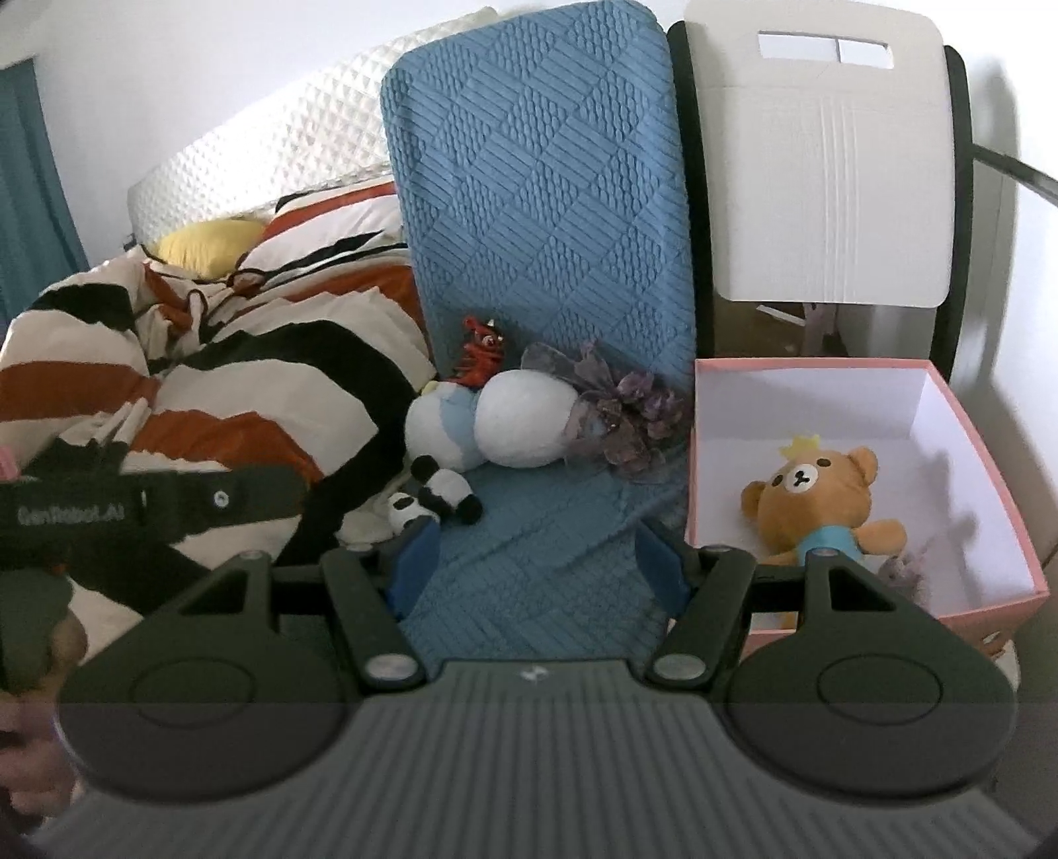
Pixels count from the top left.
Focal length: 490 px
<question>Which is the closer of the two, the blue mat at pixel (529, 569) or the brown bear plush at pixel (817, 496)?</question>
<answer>the brown bear plush</answer>
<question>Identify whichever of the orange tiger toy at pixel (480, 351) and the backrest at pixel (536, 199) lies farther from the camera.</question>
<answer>the orange tiger toy</answer>
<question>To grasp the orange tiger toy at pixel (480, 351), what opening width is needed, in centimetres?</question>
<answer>5.1cm</answer>
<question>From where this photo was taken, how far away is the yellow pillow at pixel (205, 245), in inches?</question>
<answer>44.3in</answer>
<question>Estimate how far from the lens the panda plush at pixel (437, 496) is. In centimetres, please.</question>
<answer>52.0cm</answer>
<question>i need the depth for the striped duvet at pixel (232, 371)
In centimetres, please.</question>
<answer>60.5cm</answer>
